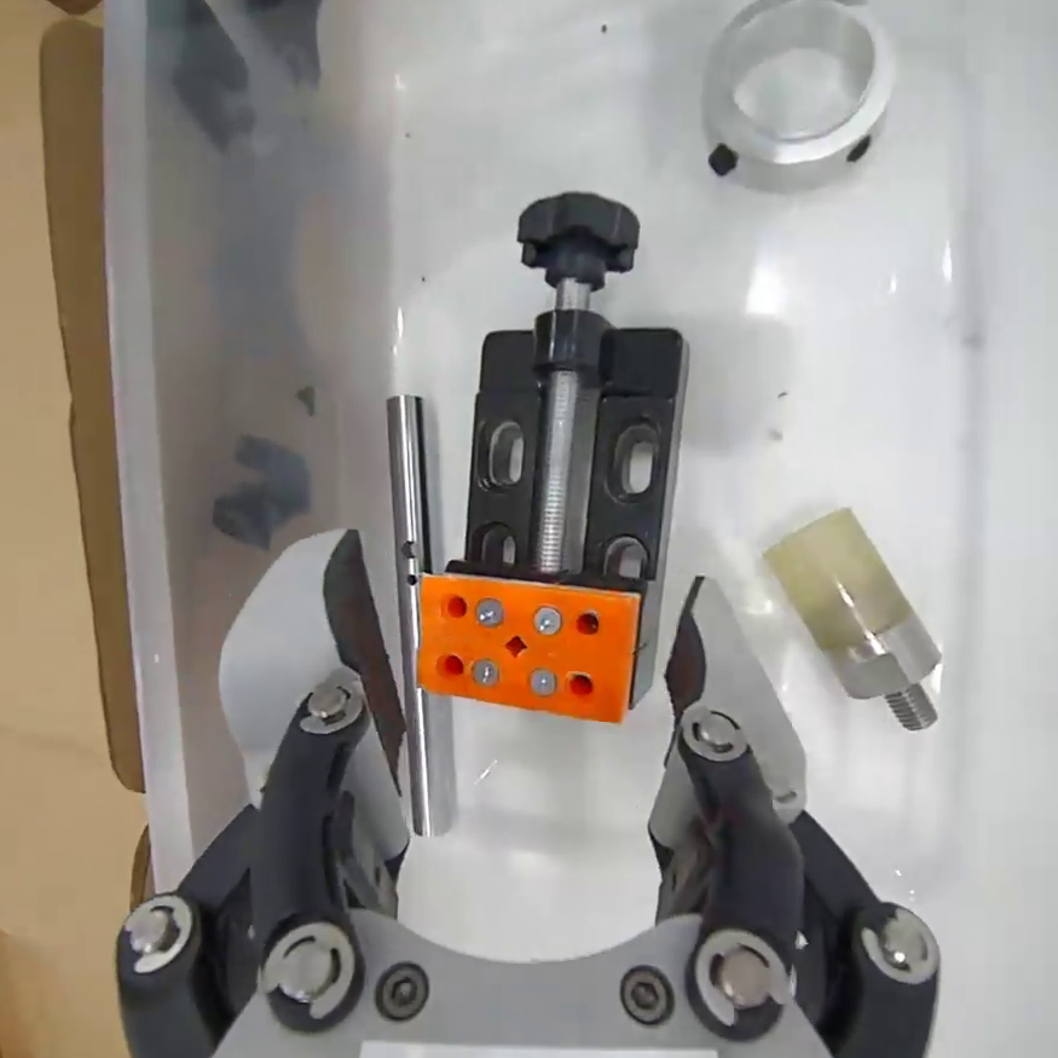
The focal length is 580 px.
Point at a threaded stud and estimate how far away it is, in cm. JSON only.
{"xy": [857, 616], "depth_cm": 14.5}
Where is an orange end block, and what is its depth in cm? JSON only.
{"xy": [516, 647], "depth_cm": 14.8}
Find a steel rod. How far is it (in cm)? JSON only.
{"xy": [410, 480], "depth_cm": 19.3}
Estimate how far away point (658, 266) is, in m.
0.172
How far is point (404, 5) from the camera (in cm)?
18.6
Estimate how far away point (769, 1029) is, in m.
0.056
